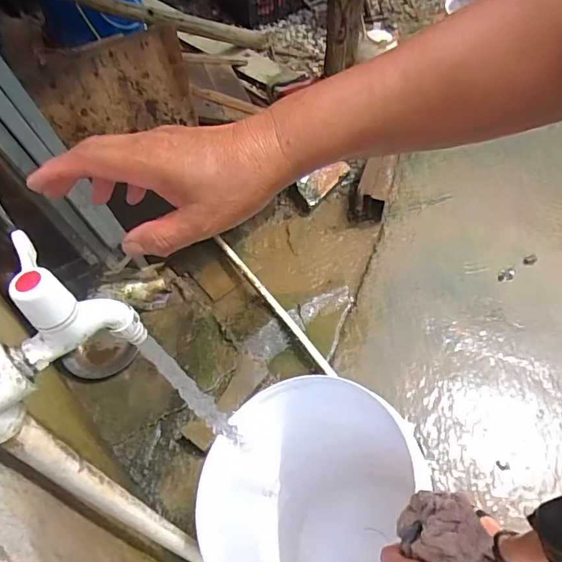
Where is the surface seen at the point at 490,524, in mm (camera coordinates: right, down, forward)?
(468, 543, 1060)

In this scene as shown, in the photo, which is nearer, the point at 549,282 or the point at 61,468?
the point at 61,468

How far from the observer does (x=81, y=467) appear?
15.26 inches

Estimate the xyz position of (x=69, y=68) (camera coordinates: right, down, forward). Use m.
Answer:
(-0.369, -0.370, 0.841)

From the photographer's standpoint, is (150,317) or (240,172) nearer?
(240,172)

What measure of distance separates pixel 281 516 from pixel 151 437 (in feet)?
1.103

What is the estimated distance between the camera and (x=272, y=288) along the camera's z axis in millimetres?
1380

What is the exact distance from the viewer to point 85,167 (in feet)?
0.967

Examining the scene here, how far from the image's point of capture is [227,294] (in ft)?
4.432

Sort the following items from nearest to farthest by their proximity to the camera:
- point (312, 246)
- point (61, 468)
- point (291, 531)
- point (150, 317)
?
point (61, 468), point (291, 531), point (150, 317), point (312, 246)

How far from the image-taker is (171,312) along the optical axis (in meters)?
1.165

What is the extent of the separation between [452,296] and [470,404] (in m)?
0.317

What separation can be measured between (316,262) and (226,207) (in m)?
1.143

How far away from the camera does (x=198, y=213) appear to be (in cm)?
29.9

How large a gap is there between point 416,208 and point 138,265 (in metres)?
0.864

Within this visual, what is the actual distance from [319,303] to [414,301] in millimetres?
276

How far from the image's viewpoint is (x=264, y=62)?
1.562 m

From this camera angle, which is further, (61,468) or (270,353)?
(270,353)

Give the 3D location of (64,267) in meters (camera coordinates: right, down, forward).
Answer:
(-0.480, -0.031, 1.071)

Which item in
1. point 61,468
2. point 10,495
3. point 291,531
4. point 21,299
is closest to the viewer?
point 21,299

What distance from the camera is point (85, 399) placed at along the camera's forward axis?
1001 millimetres

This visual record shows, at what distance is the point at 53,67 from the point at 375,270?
95.2 centimetres

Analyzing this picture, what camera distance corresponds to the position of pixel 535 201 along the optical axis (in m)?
1.522
